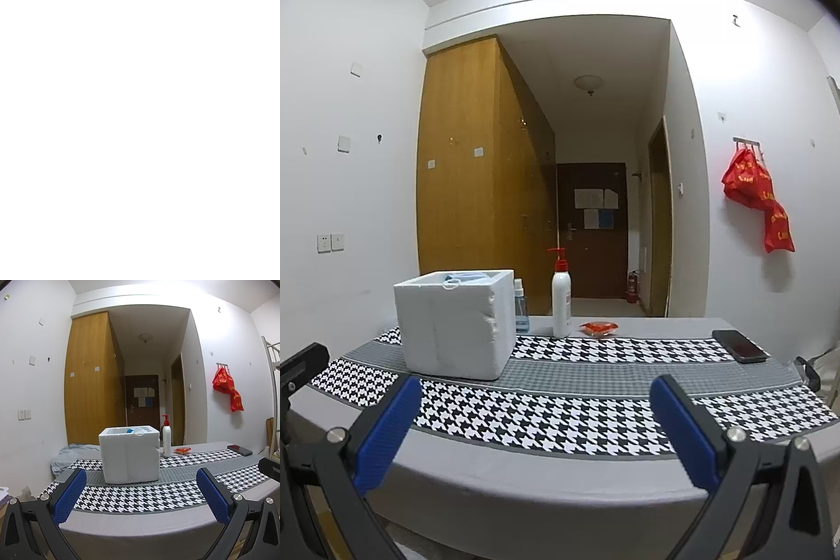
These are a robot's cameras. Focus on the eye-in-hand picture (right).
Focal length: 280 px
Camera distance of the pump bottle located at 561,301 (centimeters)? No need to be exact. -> Roughly 60 centimeters.
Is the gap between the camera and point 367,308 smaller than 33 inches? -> No
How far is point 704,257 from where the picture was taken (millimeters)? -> It's 1451 millimeters away.
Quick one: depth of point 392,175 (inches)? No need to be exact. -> It's 55 inches away.
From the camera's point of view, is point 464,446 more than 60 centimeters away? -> No
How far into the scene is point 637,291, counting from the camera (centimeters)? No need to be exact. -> Close to 387 centimeters.
